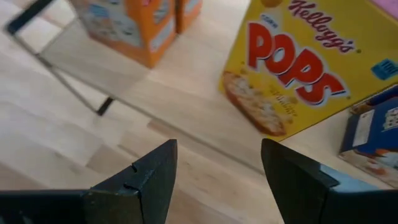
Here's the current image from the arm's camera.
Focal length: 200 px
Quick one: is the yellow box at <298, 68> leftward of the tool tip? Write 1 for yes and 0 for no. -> 0
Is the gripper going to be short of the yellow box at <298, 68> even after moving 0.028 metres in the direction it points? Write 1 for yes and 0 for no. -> 0
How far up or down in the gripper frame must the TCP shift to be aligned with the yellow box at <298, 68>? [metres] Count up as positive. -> +0.04
